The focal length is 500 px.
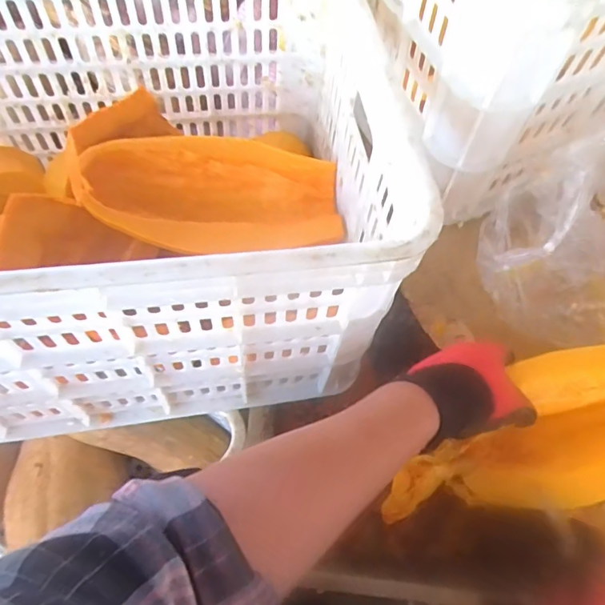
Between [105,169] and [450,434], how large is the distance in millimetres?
392

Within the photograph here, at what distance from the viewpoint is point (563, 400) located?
17.51 inches

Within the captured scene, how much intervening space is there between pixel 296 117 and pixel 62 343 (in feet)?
1.31

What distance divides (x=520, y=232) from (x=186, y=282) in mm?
331

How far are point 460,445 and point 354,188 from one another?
251 millimetres

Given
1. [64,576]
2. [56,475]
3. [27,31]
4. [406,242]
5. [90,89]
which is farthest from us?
[56,475]

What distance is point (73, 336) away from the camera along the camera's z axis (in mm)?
361

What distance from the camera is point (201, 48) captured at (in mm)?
528

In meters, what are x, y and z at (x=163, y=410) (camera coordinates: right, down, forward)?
(-0.145, 0.113, 0.522)

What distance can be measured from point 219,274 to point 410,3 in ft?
1.02

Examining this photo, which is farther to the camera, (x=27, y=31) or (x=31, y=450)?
(x=31, y=450)

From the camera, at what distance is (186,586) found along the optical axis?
241mm

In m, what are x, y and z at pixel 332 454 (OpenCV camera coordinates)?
(0.019, 0.095, 0.312)

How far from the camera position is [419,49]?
17.42 inches

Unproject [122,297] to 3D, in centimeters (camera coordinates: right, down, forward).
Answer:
(-11.2, -0.3, 31.2)

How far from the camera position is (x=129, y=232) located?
1.520 ft

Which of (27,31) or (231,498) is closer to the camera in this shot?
(231,498)

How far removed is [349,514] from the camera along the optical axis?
0.32m

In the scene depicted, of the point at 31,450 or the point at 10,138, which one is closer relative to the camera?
the point at 10,138

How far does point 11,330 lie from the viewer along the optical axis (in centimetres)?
33.6

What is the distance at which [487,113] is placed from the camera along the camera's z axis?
40.9 cm

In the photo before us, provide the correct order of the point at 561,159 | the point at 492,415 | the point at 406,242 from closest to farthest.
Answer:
the point at 406,242 < the point at 492,415 < the point at 561,159

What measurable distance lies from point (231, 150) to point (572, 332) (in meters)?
0.40
